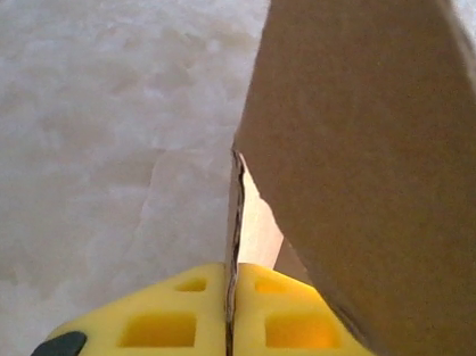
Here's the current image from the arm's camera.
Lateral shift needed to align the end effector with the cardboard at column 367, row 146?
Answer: Right 1.5 centimeters
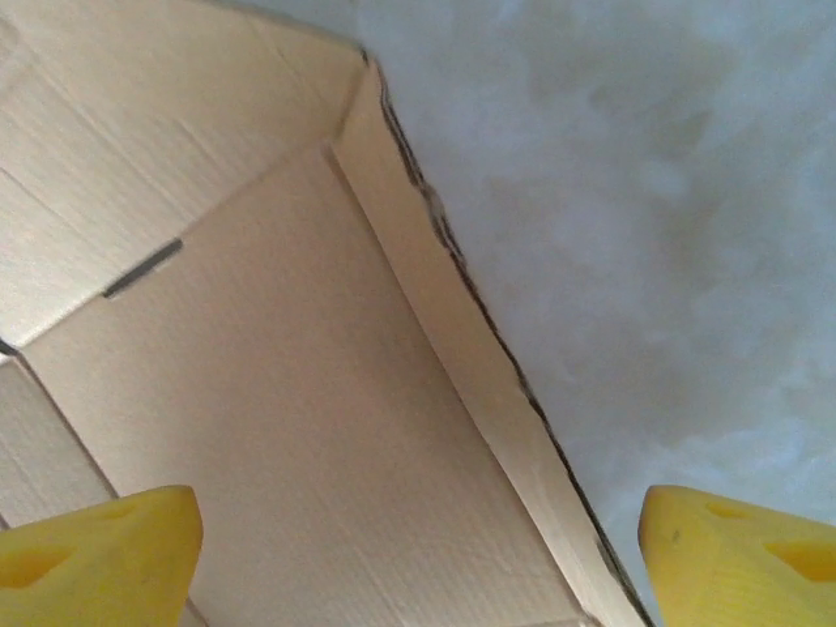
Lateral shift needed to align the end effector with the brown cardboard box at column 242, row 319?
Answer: Left 6.4 centimeters
